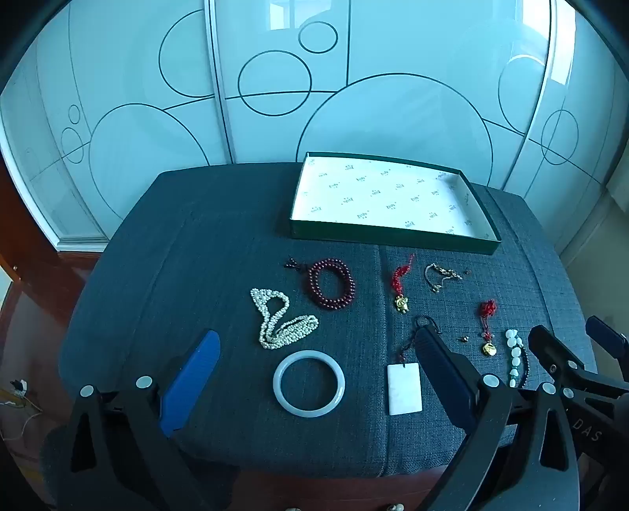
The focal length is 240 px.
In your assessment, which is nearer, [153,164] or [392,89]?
[392,89]

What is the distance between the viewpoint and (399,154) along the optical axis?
18.94 inches

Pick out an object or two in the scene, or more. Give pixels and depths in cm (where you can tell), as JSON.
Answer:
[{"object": "white rectangular pendant", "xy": [405, 388], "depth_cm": 20.9}, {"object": "dark grey cushion", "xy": [196, 275], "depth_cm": 29.9}, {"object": "pearl necklace", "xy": [289, 335]}, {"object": "dark red bead bracelet", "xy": [331, 283]}, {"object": "white jade bangle", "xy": [309, 382]}]

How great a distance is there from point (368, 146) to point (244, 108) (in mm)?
281

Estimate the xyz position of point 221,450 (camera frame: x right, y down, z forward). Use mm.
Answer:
(-93, 183, 168)

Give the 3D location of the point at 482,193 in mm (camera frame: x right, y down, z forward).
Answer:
(377, -157, 436)

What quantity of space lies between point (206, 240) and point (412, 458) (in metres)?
0.386

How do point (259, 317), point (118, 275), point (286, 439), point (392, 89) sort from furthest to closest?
point (392, 89)
point (118, 275)
point (259, 317)
point (286, 439)

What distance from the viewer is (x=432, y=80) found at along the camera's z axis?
33.2 cm

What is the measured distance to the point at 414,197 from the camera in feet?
1.330

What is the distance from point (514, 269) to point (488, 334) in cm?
15.7

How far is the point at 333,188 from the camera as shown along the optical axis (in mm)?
413

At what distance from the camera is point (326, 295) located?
0.282 metres

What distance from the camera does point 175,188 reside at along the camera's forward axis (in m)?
0.434

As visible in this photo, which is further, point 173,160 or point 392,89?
point 173,160

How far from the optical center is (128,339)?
23.4 cm

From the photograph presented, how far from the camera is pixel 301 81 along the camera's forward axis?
369mm

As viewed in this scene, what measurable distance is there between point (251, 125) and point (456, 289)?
0.497m
